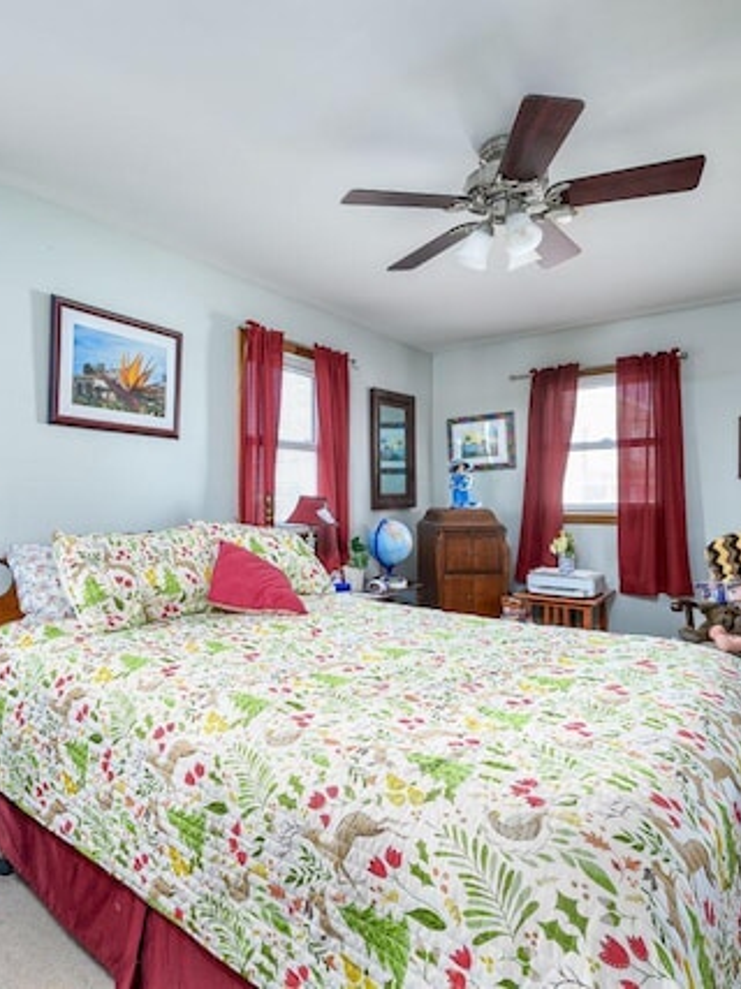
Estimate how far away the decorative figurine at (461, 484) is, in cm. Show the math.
Endpoints: (460, 460), (464, 508)
True size ≈ 36.2 cm
Size in pixels = sqrt((464 - 460)^2 + (508 - 460)^2) = 48 px
Focal length ≈ 610 px
Depth = focal length * true size / size in pixels = 610 * 36.2 / 48 = 460.0 cm
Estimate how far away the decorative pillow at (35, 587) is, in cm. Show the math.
Endpoints: (26, 543), (50, 621)
True size ≈ 31.3 cm
Size in pixels = sqrt((50 - 26)^2 + (621 - 543)^2) = 82 px
Depth = focal length * true size / size in pixels = 610 * 31.3 / 82 = 232.8 cm
